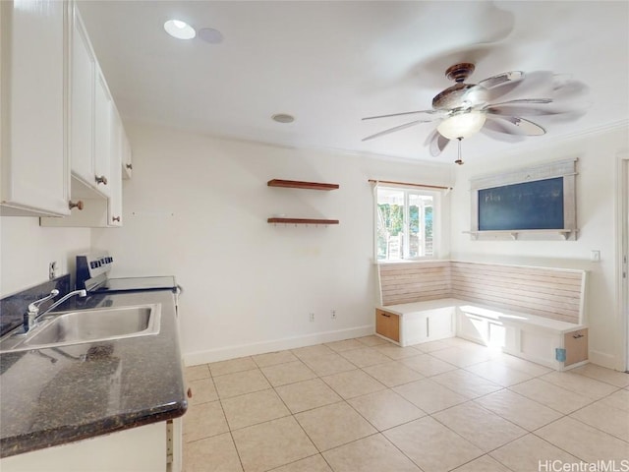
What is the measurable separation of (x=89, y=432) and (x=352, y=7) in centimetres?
195

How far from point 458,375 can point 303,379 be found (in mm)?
1527

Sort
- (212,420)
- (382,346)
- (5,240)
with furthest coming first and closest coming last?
(382,346) > (212,420) > (5,240)

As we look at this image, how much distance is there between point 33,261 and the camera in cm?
169

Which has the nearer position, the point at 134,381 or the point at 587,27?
the point at 134,381

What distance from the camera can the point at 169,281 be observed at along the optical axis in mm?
2789

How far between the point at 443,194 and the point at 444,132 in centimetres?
286

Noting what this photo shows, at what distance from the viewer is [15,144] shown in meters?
0.72

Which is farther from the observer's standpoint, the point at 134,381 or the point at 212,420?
the point at 212,420

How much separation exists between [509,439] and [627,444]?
2.40 feet

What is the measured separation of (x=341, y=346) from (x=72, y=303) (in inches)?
111

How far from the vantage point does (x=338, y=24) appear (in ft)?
5.53

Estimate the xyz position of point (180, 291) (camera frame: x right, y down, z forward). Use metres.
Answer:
(-1.26, 0.52, 2.91)

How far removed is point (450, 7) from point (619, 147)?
2855 mm

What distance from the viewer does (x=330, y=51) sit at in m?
1.92

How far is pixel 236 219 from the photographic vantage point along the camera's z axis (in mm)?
3504

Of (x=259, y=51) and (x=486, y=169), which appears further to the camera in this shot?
(x=486, y=169)

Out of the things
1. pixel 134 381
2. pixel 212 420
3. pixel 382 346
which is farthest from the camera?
pixel 382 346

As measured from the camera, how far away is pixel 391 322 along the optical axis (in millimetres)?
3963

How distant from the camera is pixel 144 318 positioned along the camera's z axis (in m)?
1.88

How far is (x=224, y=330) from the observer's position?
3.44 metres

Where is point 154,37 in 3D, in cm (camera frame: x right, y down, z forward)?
(-92, -115, 179)

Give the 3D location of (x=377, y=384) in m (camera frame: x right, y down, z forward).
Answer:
(0.59, 1.38, 2.86)
